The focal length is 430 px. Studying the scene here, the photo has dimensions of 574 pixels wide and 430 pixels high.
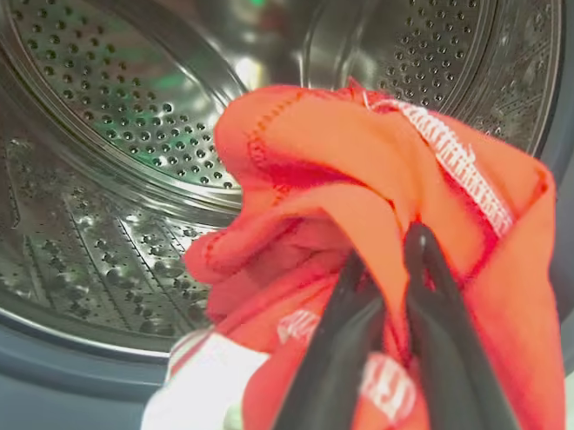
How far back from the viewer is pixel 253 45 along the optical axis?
0.392m

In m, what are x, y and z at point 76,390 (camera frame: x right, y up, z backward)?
(-0.094, -0.080, -0.230)

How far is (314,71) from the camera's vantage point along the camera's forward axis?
388 millimetres

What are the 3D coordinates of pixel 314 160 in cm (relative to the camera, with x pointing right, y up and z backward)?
(0.6, 1.2, -9.3)

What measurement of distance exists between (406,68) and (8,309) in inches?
12.65

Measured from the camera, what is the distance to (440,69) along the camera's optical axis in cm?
36.0

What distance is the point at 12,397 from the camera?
21.5 cm

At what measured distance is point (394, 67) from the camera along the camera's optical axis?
0.370m

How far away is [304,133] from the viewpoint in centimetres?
9.4

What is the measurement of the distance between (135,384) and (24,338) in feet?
0.181

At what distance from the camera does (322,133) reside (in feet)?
0.306

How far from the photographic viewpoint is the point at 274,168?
10.1 centimetres

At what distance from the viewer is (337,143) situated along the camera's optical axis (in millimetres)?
92

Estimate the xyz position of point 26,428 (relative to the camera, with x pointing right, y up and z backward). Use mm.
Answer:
(-103, -86, -207)
